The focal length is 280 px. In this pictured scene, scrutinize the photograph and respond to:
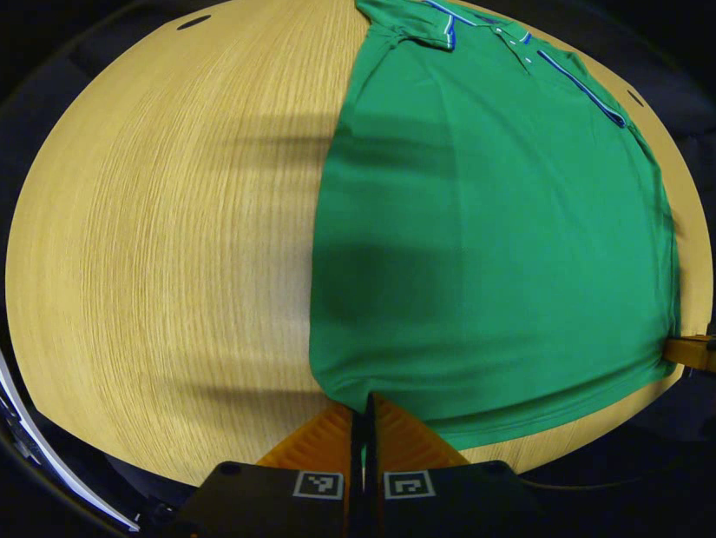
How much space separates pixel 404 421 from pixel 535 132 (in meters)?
0.227

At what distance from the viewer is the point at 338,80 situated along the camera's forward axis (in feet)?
0.475

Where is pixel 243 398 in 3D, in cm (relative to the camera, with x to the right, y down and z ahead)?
(-6.6, 8.2, 13.2)

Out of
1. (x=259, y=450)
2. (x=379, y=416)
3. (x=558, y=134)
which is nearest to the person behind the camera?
(x=379, y=416)

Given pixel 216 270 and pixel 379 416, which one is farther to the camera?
pixel 216 270

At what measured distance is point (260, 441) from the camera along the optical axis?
0.132 meters

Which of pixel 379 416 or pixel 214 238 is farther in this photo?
pixel 214 238

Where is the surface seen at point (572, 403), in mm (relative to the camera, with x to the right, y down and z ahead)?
(172, 119, 147)

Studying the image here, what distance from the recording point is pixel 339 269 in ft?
0.457

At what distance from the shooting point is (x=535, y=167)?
0.150 metres

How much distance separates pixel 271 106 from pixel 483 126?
136 millimetres

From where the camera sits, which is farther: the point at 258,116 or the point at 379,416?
the point at 258,116

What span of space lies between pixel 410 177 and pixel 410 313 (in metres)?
0.083

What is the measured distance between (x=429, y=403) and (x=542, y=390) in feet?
0.294

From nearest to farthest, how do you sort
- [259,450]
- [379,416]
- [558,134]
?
1. [379,416]
2. [259,450]
3. [558,134]

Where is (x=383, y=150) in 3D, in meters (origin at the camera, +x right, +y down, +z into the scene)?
(0.013, -0.075, 0.143)

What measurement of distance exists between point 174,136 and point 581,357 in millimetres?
338

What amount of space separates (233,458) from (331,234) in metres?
0.175

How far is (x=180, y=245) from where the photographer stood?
5.28 inches

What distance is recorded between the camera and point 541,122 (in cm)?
15.2

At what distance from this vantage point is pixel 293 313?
136mm

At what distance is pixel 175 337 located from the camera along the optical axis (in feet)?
0.431

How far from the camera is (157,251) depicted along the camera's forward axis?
133 mm
